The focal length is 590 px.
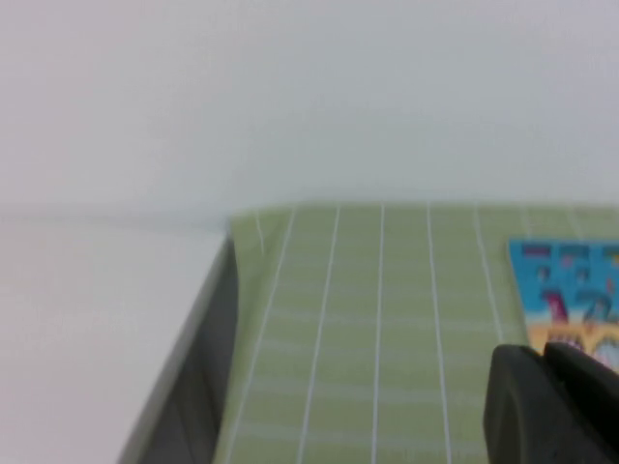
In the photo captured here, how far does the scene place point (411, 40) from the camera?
1.879ft

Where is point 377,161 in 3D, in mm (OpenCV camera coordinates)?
(73, -85, 654)

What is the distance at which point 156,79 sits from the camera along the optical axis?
628 mm

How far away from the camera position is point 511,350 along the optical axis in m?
0.109

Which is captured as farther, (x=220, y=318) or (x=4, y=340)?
(x=220, y=318)

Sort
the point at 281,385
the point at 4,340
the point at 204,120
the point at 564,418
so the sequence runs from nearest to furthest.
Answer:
the point at 564,418 < the point at 281,385 < the point at 4,340 < the point at 204,120

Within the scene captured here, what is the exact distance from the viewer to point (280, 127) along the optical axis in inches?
25.30

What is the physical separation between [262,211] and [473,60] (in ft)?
0.935

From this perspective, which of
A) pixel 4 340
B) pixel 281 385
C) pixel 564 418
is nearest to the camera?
pixel 564 418

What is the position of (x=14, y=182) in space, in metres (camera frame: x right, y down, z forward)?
(-0.364, -0.068, 0.726)

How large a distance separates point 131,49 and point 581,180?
49.8 centimetres

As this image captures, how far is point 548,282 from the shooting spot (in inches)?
21.16

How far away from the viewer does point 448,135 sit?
627 millimetres

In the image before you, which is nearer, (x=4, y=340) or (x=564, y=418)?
(x=564, y=418)

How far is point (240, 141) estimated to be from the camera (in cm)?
65.9

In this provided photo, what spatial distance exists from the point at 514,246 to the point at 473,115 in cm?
14.2

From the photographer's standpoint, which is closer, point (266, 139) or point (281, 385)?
point (281, 385)

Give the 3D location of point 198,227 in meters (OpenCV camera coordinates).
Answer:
(-0.141, -0.013, 0.734)

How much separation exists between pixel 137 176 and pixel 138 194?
0.025 metres

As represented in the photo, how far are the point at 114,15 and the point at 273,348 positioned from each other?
36.9 cm

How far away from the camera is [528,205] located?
2.162 feet

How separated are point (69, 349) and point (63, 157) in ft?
0.851

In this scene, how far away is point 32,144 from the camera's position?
0.693 m
